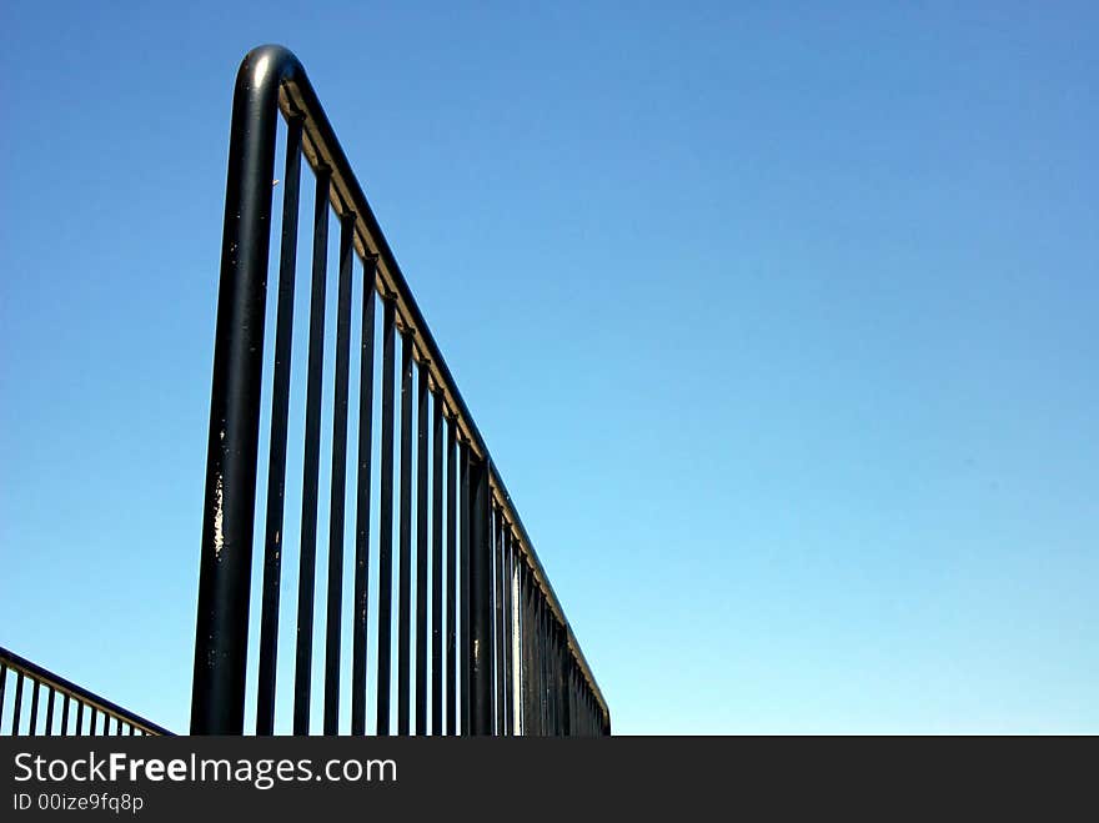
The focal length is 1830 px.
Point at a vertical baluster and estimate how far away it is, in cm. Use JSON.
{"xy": [276, 441], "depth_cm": 200.8}
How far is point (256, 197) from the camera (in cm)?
196.6
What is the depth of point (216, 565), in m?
1.835
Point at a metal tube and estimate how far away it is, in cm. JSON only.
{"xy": [236, 407], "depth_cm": 188.4}
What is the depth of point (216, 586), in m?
1.831
